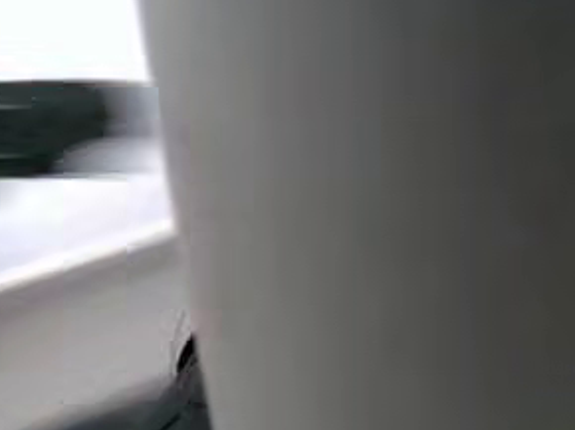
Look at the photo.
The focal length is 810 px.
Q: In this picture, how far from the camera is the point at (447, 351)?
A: It's about 5.0 cm away.
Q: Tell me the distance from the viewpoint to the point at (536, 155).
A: The point at (536, 155) sits about 4.4 cm away.
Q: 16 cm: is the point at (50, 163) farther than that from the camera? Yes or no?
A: yes
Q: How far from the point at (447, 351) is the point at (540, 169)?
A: It comes to 1.3 cm.
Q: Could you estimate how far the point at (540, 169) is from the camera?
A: 4.4 cm, roughly.
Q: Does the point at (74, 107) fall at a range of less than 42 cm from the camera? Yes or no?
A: yes
